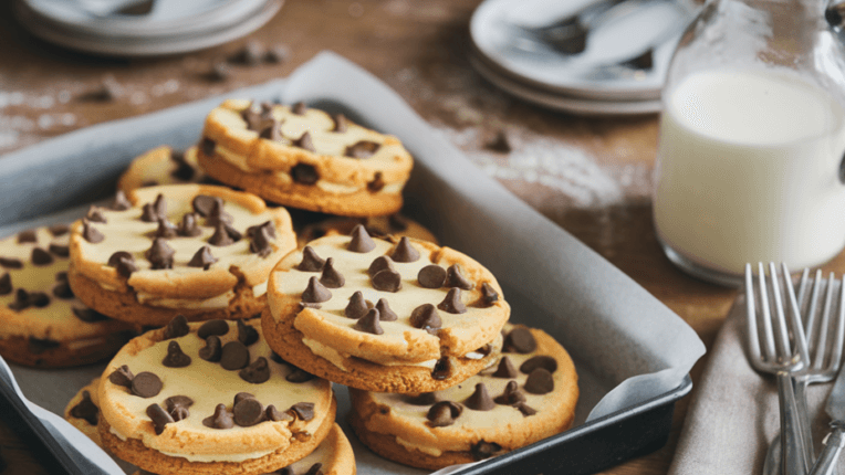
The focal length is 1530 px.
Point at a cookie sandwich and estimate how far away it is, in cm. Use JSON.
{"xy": [385, 312], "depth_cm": 65.7}
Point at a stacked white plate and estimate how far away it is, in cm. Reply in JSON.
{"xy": [590, 66], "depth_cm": 96.5}
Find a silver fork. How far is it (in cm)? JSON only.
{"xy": [780, 367], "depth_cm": 70.6}
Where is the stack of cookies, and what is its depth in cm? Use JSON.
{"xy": [268, 323], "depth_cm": 67.5}
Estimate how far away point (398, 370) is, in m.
0.65
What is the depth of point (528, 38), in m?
0.99
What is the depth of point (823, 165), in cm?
74.3
